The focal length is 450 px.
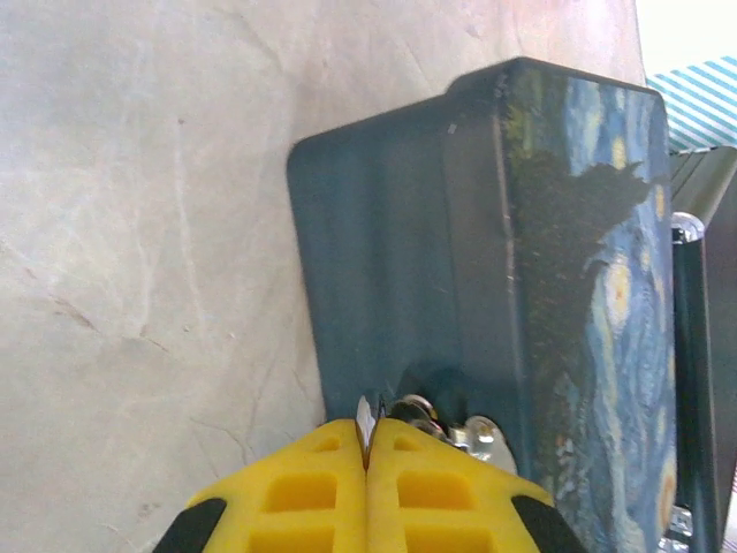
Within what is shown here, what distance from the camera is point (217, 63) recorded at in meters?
0.123

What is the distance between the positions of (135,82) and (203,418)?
8.7 centimetres

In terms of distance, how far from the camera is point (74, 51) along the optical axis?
99mm

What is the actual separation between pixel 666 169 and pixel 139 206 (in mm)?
174

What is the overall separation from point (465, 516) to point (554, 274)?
2.53 inches

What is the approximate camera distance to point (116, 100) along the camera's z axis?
105 mm

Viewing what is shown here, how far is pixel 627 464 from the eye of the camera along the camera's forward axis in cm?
14.3

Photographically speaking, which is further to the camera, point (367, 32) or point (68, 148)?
point (367, 32)

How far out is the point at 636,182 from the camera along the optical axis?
0.141 meters

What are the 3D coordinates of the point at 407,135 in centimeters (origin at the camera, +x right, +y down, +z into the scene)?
(1.1, -3.3, 10.6)

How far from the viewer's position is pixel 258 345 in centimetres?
13.4

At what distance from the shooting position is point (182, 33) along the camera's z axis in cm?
11.6

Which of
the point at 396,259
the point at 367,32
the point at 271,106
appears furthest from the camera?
the point at 367,32

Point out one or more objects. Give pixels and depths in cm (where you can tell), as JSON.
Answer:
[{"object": "blue swirl-painted box", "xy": [380, 254], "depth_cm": 11.8}, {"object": "key", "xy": [367, 417]}, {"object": "tiny padlock", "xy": [488, 441], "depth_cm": 10.2}]

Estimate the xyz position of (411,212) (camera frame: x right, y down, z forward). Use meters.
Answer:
(0.012, -0.016, 0.108)

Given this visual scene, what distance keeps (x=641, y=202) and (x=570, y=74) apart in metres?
0.060

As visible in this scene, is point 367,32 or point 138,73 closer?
point 138,73

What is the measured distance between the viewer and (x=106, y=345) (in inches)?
4.12
